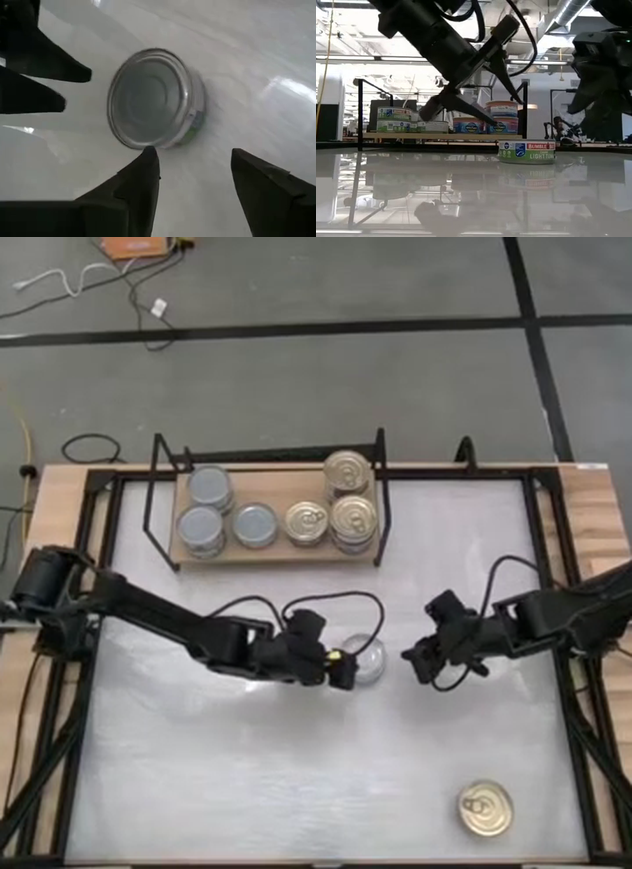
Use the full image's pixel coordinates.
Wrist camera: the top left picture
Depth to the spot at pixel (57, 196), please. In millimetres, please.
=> 259 mm
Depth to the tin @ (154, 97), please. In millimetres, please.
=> 164 mm
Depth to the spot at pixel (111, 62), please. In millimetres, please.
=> 247 mm
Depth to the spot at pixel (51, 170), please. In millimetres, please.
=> 274 mm
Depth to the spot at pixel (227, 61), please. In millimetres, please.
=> 170 mm
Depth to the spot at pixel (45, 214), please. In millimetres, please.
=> 37 mm
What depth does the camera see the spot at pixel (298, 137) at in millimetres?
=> 133 mm
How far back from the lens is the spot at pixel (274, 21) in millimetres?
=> 154 mm
